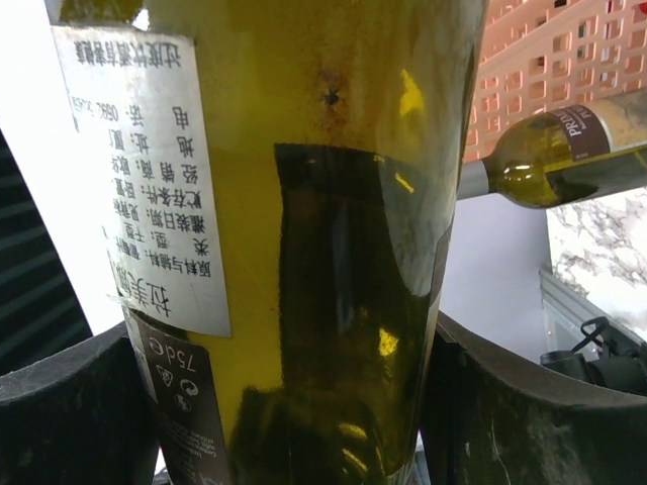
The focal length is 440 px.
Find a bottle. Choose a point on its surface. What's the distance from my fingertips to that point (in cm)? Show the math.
Where the fingertips would meet: pixel (295, 301), depth ≈ 14.9 cm
Bottle: pixel (637, 138), depth ≈ 30.3 cm
Ahead = object depth - fingertip depth = 30.3 - 14.9 = 15.4 cm
Right of the fingertips ≈ 23.4 cm
Down from the fingertips ≈ -9.3 cm
Straight-line distance = sqrt(ahead^2 + right^2 + down^2) = sqrt(15.4^2 + 23.4^2 + (-9.3)^2) = 29.5 cm
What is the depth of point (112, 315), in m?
0.915
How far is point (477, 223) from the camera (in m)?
0.805
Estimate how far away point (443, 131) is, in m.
0.071
